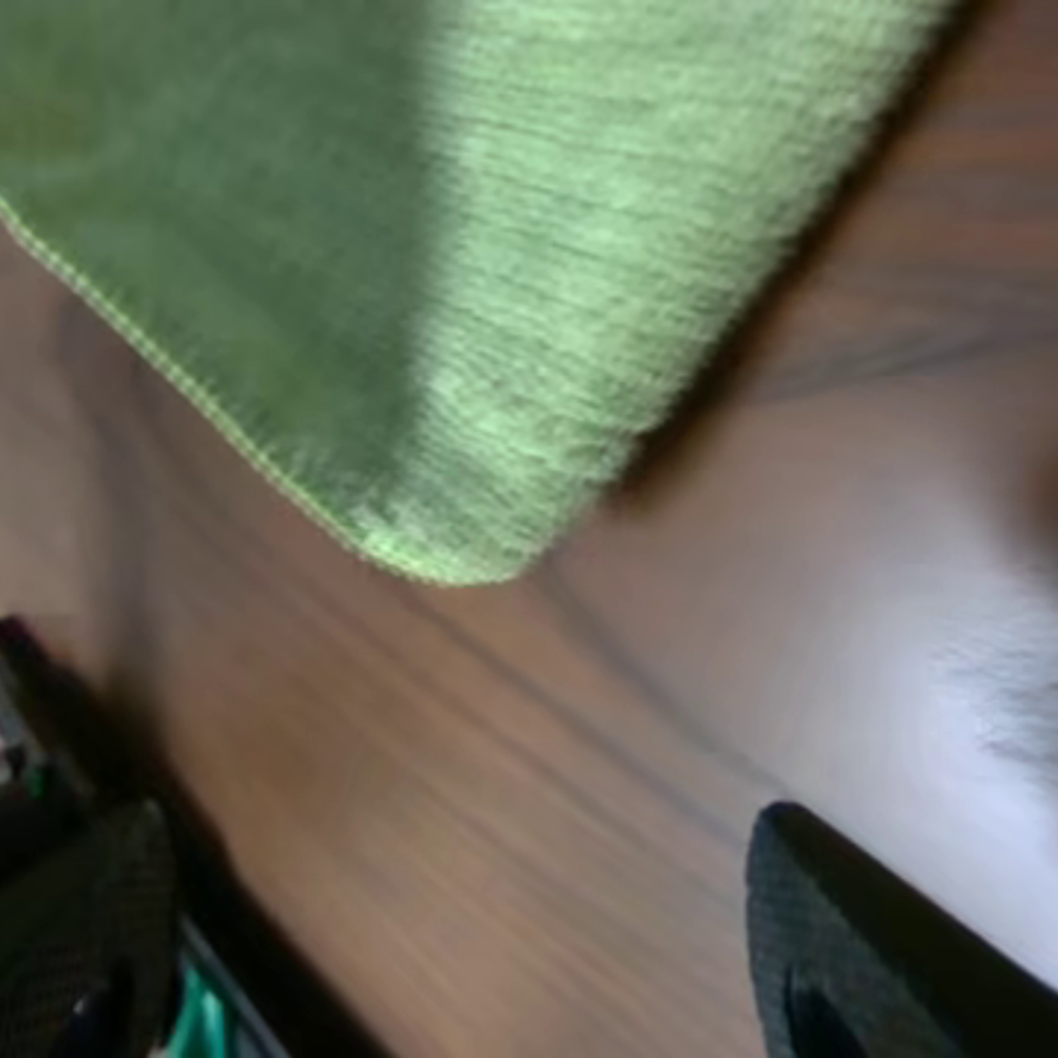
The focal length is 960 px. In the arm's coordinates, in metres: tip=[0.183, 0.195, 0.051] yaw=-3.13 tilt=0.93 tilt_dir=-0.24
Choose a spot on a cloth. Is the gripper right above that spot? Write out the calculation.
Cloth: pixel (421, 216)
Spot straight below the gripper: (813, 712)
Gap right in the picture ≈ -0.073 m
Gap up in the picture ≈ 0.071 m
Picture right, in the arm's axes = (cos(yaw), sin(yaw)) = (cos(-3.13), sin(-3.13)) = (-1.000, -0.012)
Picture up, in the arm's axes = (-sin(yaw), cos(yaw)) = (0.012, -1.000)
Move = gap right × picture right + gap up × picture up = -0.073 × (-1.000, -0.012) + 0.071 × (0.012, -1.000) = (0.074, -0.070) m
New position = tip + move = (0.183, 0.195) + (0.074, -0.070) = (0.257, 0.125) m
Distance to move = √(0.074² + (-0.070)²) = 0.102 m
Lined up (within 0.02 m)? 0.102 ≥ 0.02, so no
